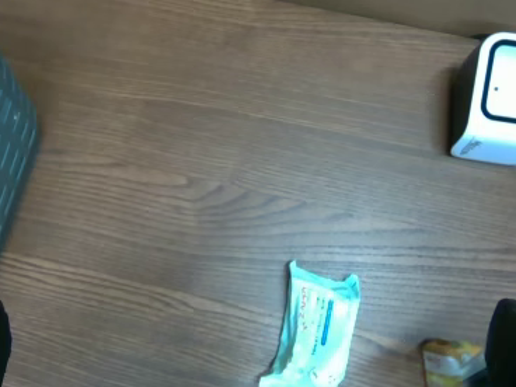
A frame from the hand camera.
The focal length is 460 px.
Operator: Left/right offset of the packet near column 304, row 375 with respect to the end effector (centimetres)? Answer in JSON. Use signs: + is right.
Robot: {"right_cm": 6.1}
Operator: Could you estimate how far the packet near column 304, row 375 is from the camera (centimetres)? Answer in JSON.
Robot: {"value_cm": 43.0}
